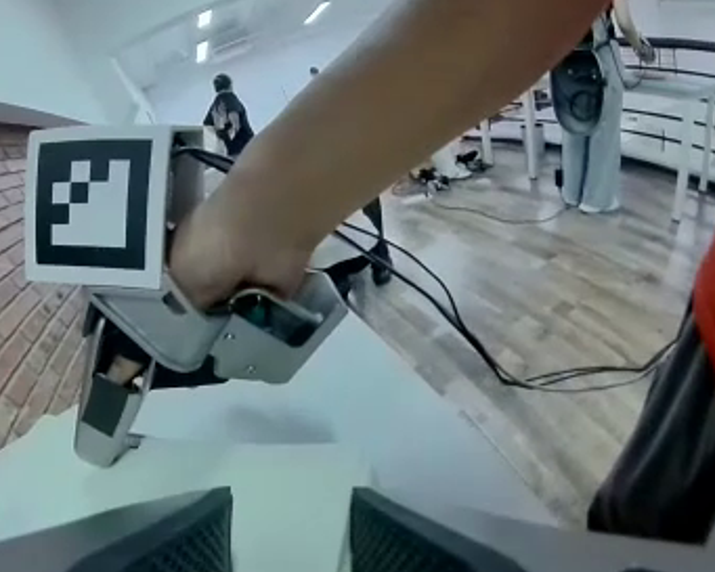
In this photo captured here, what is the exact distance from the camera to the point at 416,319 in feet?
4.743

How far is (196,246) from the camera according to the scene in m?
0.128

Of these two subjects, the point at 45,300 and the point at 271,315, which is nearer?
the point at 271,315

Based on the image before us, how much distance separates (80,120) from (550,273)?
256.7 centimetres

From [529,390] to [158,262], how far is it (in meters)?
1.176

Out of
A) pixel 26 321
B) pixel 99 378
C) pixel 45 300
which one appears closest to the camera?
pixel 99 378

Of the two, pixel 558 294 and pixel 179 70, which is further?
pixel 179 70

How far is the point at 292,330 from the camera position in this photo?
0.158m

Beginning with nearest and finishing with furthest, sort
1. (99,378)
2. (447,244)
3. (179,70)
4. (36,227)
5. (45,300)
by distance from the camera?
(36,227)
(99,378)
(45,300)
(447,244)
(179,70)

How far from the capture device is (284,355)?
0.158 metres

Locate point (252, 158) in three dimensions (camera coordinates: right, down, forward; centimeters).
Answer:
(-4.3, -5.7, 13.1)

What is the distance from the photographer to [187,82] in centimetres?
431.4

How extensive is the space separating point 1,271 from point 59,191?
0.891 m

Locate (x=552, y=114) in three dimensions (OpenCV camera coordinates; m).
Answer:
(1.946, -1.704, 2.882)

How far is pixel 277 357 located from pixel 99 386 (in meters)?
0.094

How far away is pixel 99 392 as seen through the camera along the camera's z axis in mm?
118

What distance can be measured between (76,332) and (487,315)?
1.570 m

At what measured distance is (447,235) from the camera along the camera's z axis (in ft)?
6.776

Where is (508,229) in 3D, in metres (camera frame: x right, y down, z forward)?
(0.940, -0.362, 1.972)

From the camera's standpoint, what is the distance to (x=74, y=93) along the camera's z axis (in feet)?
4.284

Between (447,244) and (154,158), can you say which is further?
(447,244)

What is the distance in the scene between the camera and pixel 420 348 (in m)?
1.280

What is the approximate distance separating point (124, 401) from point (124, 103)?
10.630 ft
